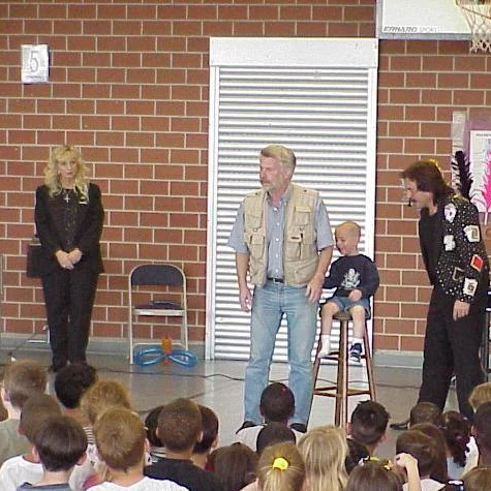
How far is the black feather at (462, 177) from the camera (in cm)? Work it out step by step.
Edges: (459, 149), (467, 199)
Actual size ≈ 36.4 cm
Size in pixels = sqrt((467 - 459)^2 + (199 - 149)^2) = 51 px
Focal length ≈ 1900 px
Distance = focal length * actual size / size in pixels = 1900 * 36.4 / 51 = 1356.1 cm
